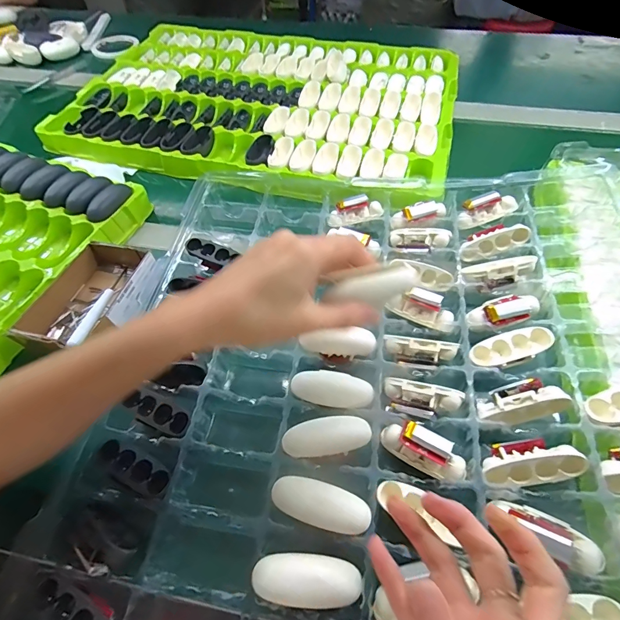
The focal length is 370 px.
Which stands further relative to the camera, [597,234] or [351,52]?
[351,52]

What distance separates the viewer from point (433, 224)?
1.330 ft

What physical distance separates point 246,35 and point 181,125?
1.034 feet

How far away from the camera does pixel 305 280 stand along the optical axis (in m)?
0.21

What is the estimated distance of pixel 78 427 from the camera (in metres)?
0.24

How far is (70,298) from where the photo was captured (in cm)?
37.8

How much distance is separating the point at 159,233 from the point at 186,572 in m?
0.35

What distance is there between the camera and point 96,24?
79.8 centimetres

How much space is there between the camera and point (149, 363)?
0.694ft

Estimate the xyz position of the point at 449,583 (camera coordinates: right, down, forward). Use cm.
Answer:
(7.3, 14.3, 19.1)

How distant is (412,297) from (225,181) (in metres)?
0.28

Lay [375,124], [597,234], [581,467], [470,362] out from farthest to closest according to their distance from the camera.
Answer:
[375,124] → [597,234] → [470,362] → [581,467]

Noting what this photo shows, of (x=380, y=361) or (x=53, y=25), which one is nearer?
(x=380, y=361)

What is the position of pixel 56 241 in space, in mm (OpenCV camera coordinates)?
(-295, -80, 426)

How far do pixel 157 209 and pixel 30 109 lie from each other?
356 mm

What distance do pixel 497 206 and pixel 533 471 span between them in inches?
10.65

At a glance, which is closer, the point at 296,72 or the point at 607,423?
the point at 607,423

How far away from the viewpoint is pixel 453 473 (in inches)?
10.32

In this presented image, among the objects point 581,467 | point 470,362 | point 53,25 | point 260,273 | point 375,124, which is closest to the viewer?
point 260,273

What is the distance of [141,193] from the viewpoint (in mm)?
452

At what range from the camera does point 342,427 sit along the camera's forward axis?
0.28 metres

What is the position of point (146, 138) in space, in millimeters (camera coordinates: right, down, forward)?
(-232, -244, 519)

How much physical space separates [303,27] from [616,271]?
1.95m
